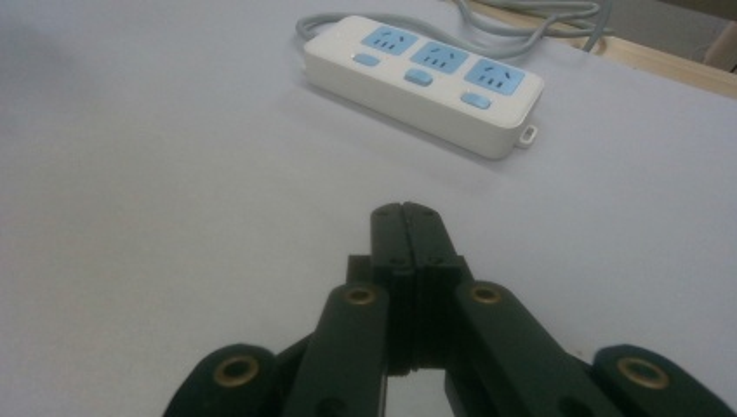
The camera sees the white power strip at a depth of 24.5 cm.
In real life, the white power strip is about 16.4 cm long.
